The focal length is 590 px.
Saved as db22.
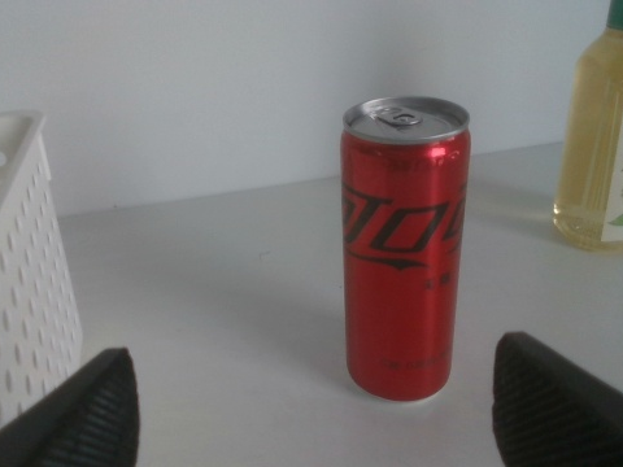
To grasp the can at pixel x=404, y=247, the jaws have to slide right.
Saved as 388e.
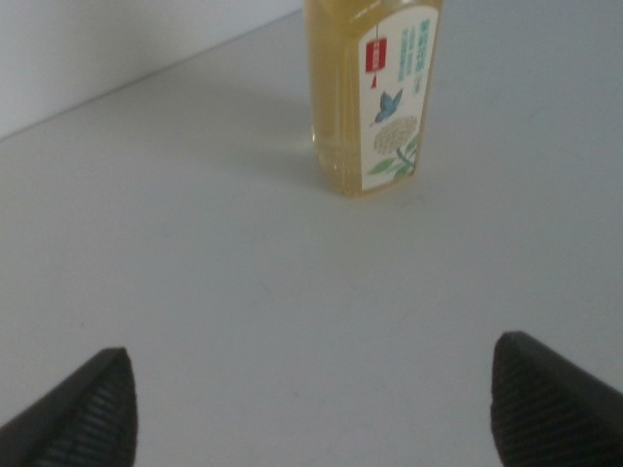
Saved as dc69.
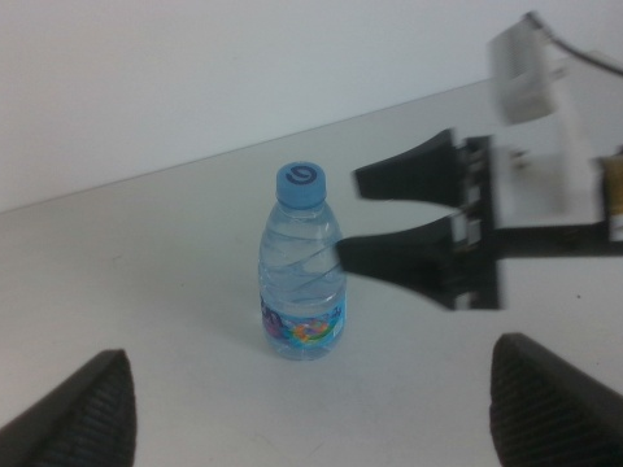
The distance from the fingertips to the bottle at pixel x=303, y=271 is eleven inches.
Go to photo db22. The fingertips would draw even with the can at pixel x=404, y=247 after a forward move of five inches.
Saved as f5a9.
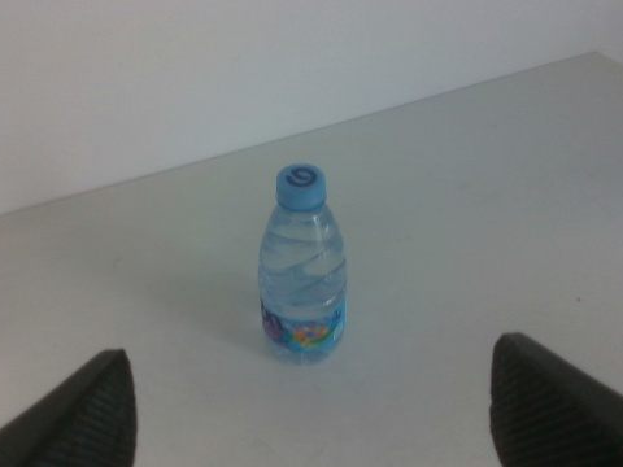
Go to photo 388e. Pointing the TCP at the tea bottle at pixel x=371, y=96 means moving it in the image up.
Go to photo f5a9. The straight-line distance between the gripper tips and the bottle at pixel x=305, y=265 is eleven inches.
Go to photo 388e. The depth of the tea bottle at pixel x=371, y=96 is twelve inches.
